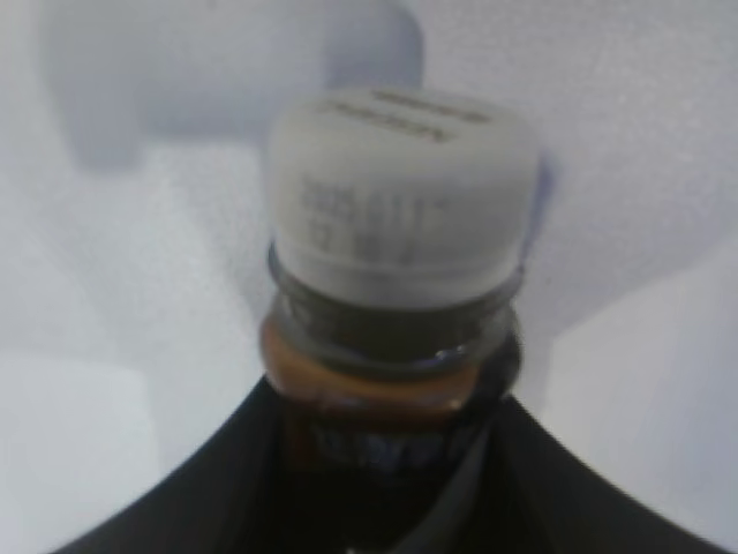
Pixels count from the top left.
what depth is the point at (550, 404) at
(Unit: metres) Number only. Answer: 0.131
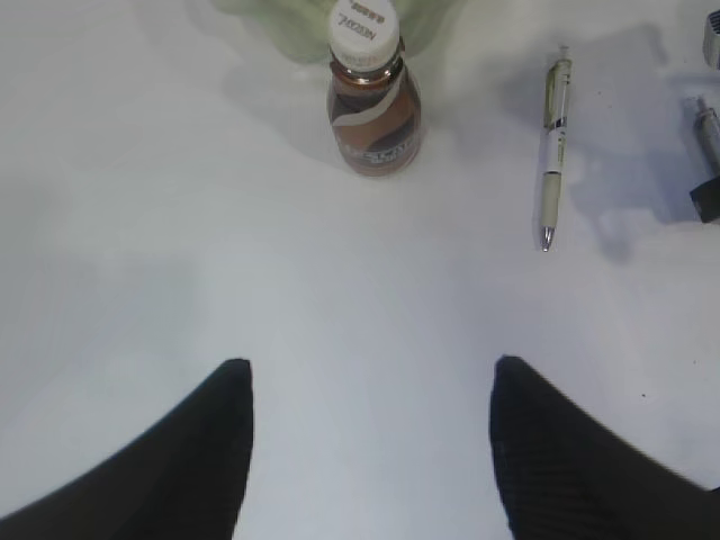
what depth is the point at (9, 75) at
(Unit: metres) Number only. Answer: 0.434
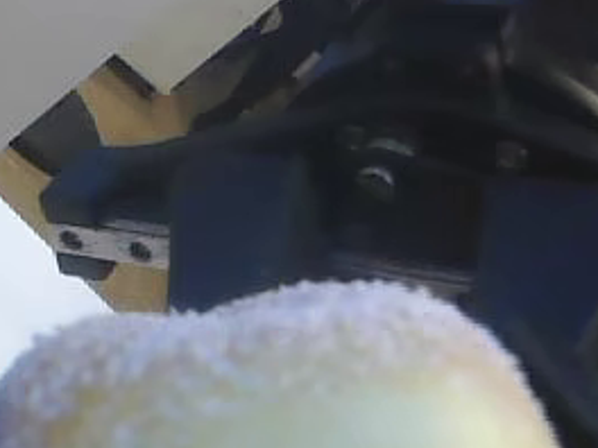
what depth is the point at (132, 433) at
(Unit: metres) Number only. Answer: 0.080
